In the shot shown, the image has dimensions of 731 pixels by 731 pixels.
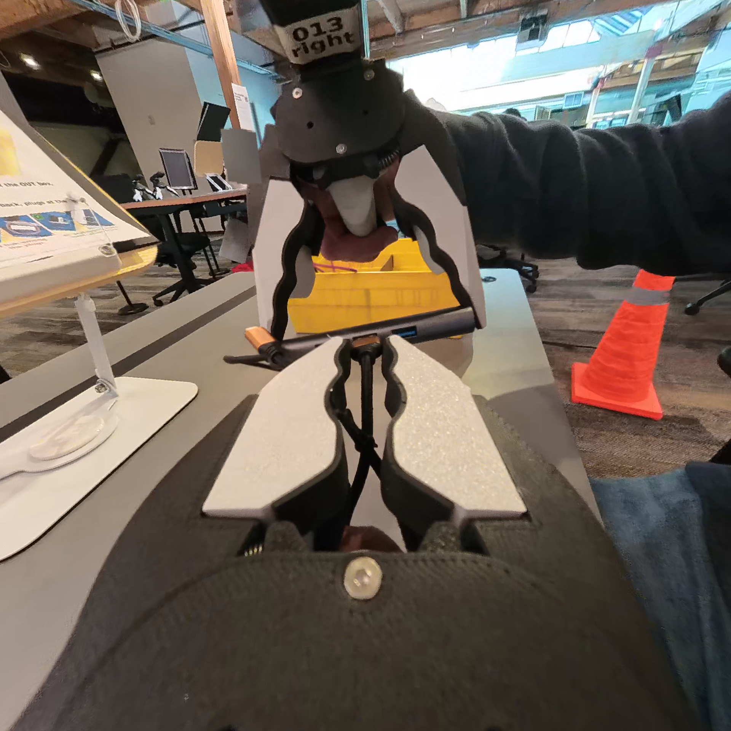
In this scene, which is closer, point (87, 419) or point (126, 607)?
point (126, 607)

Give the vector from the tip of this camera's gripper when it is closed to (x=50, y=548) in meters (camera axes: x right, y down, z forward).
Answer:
(-0.239, 0.149, 0.090)

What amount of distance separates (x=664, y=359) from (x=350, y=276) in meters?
1.854

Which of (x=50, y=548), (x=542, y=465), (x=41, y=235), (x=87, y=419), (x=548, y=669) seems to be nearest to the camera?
(x=548, y=669)

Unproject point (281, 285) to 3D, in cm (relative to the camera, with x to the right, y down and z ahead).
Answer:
(-4.7, -4.5, 17.3)

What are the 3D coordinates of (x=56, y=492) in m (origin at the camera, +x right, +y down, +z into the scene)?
(-0.274, 0.113, 0.272)

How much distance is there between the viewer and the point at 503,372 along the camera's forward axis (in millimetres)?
366

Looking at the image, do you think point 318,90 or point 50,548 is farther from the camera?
point 50,548

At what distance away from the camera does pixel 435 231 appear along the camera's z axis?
161mm

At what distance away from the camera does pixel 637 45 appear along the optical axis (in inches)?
185.98

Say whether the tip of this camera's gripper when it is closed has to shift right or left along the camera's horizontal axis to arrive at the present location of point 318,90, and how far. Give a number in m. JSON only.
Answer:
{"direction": "left", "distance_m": 0.026}

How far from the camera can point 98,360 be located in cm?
35.9

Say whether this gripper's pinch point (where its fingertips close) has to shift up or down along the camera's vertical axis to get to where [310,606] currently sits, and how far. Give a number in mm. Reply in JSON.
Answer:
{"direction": "down", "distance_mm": 46}

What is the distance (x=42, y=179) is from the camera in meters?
0.310

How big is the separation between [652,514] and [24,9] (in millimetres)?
7344

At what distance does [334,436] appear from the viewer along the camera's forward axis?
7.9cm

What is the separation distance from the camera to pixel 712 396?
4.160 feet

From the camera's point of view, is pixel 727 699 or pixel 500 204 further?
pixel 500 204

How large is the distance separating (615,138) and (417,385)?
31.1 cm

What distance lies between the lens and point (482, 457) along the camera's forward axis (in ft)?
0.241

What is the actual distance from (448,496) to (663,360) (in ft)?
6.694

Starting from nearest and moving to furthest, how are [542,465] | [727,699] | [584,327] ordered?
[542,465] < [727,699] < [584,327]

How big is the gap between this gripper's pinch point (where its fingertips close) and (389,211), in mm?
135

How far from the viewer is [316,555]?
0.170ft

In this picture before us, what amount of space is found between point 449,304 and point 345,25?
0.305 m

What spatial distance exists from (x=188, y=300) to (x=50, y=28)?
7774mm

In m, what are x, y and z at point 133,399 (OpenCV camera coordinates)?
(-0.293, 0.042, 0.386)
